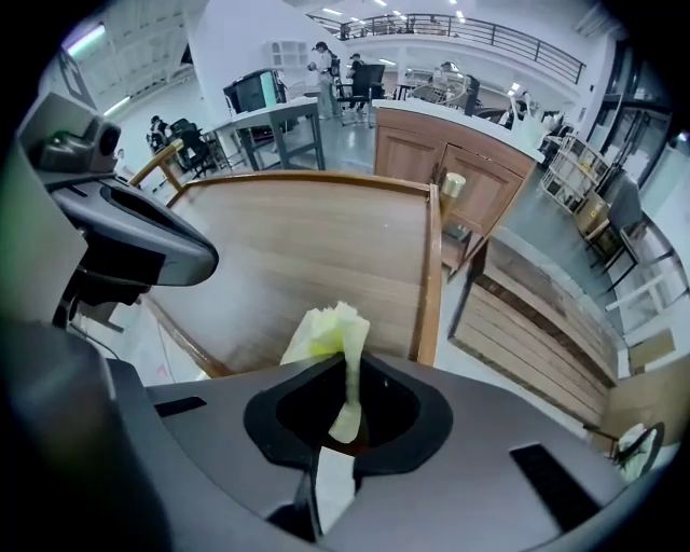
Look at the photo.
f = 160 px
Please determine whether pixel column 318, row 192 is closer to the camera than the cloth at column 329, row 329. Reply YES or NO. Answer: NO.
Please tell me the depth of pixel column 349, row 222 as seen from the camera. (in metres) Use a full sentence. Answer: The range from the camera to pixel column 349, row 222 is 0.189 m.
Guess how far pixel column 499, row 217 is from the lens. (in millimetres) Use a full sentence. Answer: The range from the camera to pixel column 499, row 217 is 456 mm.
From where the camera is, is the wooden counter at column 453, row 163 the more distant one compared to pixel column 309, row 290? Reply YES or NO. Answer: YES.
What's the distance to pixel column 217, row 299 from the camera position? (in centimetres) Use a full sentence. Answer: The range from the camera to pixel column 217, row 299 is 15.0 cm.
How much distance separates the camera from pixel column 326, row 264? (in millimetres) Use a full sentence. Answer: Measured from the camera, pixel column 326, row 264 is 162 mm away.
